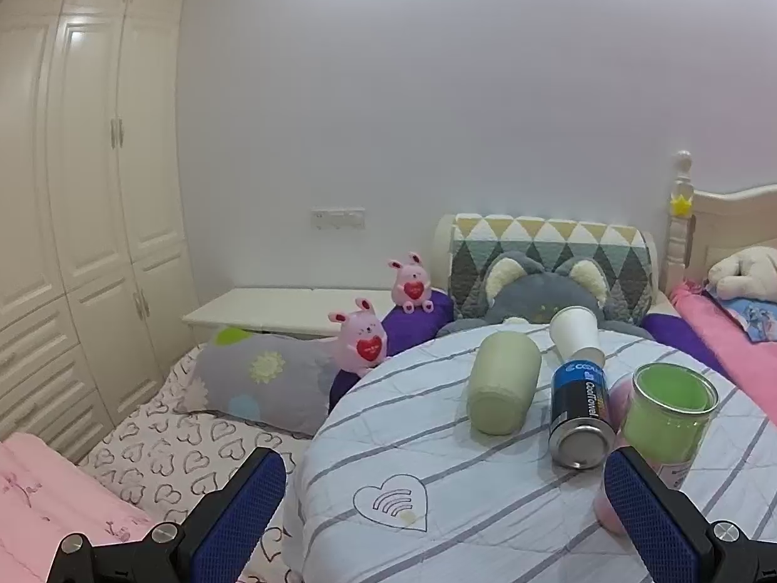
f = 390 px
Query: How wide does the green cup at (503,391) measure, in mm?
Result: About 69 mm.
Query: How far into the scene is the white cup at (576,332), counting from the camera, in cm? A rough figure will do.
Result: About 49 cm.
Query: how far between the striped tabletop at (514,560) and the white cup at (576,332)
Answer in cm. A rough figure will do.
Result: About 32 cm.
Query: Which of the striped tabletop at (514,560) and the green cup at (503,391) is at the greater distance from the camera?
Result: The green cup.
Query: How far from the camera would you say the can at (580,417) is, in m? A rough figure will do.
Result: About 0.32 m.
